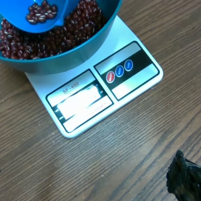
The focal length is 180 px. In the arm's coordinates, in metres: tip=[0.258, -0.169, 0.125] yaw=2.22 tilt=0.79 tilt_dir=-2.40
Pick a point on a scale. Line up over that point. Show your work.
Scale: at (86, 100)
Going straight down, the gripper lands at: (94, 164)
Gap right in the image ~ -0.010 m
Gap up in the image ~ 0.076 m
Image right, in the arm's axes = (cos(yaw), sin(yaw)) = (cos(2.22), sin(2.22)) = (-0.605, 0.797)
Image up, in the arm's axes = (-sin(yaw), cos(yaw)) = (-0.797, -0.605)
Move = gap right * image right + gap up * image up = -0.010 * (-0.605, 0.797) + 0.076 * (-0.797, -0.605) = (-0.055, -0.054) m
Goal = tip + move = (0.258, -0.169) + (-0.055, -0.054) = (0.203, -0.223) m
Length of the move = sqrt((-0.055)**2 + (-0.054)**2) = 0.077 m
Already lined up (within 0.02 m)? 0.077 >= 0.02, so no
